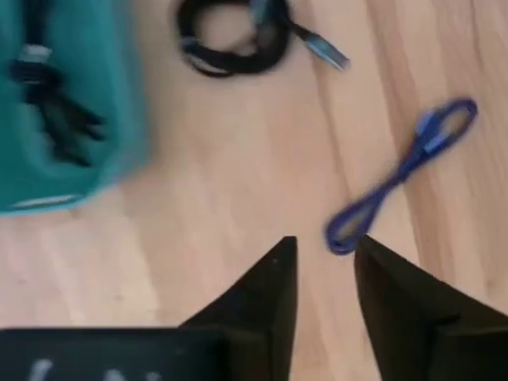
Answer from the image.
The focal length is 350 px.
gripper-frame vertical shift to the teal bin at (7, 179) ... down: 3.3 cm
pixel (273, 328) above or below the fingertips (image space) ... below
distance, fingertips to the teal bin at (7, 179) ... 29.9 cm
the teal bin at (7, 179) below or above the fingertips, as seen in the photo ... above
